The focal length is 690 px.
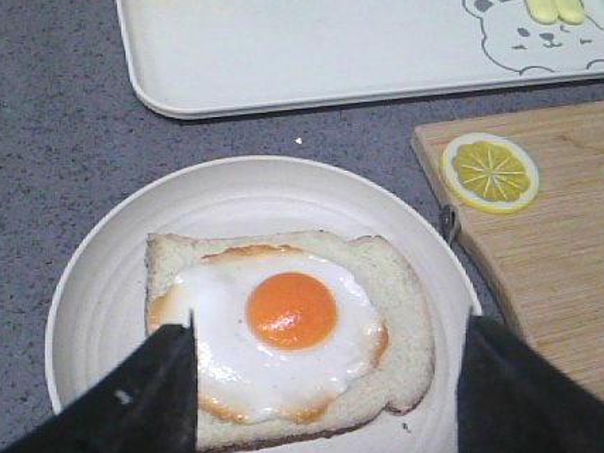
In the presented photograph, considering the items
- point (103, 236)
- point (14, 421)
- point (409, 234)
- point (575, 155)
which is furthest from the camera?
point (575, 155)

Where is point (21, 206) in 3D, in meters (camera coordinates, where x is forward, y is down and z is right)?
(0.368, -0.011, -0.146)

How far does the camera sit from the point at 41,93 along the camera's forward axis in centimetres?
41.5

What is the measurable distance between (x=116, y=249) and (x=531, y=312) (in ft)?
0.685

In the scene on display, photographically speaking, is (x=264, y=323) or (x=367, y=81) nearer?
(x=264, y=323)

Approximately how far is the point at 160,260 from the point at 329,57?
0.203 m

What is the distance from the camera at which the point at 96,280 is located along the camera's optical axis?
0.333 metres

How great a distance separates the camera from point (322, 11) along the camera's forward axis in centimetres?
49.2

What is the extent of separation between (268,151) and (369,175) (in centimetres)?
6.2

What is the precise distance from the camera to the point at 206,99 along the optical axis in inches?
16.72

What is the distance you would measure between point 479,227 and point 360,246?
0.071 meters

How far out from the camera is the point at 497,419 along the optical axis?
0.323 ft

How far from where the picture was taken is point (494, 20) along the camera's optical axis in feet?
1.677

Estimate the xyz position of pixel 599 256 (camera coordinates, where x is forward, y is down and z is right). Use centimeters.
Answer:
(37.3, 1.6, 16.2)

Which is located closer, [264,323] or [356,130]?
[264,323]

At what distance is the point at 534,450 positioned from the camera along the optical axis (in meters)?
0.087

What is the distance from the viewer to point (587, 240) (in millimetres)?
379

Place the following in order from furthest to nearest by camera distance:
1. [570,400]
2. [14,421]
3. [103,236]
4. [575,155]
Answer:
[575,155], [103,236], [14,421], [570,400]

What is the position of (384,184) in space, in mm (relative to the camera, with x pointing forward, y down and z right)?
(407, -25, 49)

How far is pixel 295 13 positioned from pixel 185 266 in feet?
0.773

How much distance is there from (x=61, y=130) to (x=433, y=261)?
8.78 inches

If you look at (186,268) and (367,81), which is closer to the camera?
(186,268)

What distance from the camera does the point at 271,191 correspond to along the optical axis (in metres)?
0.378
